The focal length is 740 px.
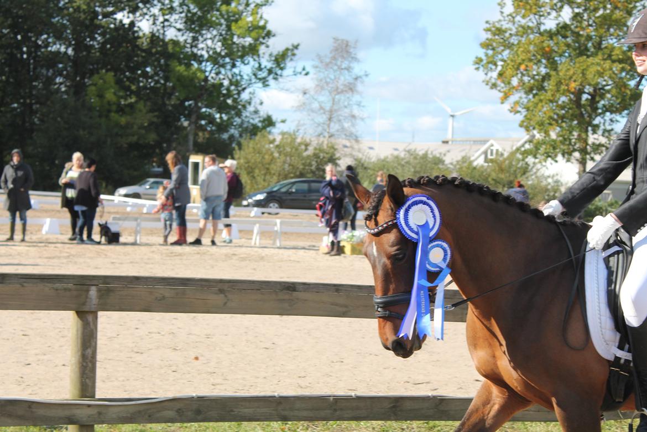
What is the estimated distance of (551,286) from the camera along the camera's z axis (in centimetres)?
373

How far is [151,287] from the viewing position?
4.90m

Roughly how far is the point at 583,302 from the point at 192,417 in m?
2.52

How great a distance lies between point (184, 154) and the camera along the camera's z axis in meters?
50.4

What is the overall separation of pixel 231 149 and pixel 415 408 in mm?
50556

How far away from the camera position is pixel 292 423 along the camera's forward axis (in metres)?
5.48

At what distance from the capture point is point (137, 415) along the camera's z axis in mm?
4637

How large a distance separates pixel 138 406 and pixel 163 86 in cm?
4946

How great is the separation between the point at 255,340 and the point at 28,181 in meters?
10.0

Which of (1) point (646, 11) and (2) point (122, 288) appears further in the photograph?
(2) point (122, 288)

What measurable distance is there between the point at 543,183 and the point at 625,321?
39313mm

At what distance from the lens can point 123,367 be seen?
6594 mm

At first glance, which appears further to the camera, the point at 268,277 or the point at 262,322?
the point at 268,277

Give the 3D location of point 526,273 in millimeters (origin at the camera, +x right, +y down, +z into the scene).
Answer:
(1041, 296, 3793)

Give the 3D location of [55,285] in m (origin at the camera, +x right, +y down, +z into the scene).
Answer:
(-1.69, 0.44, 4.66)

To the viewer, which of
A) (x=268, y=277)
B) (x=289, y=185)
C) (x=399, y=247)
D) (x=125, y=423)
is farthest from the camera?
(x=289, y=185)

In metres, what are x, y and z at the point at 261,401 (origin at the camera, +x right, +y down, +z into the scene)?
(-0.40, 1.20, 4.80)

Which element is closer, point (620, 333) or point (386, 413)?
point (620, 333)

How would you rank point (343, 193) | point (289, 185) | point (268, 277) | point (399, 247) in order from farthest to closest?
point (289, 185) > point (343, 193) > point (268, 277) > point (399, 247)

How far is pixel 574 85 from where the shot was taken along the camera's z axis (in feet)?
96.2

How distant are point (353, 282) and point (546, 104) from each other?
20.9 meters

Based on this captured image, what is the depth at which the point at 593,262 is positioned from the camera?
3.74 m

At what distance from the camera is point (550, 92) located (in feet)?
99.2
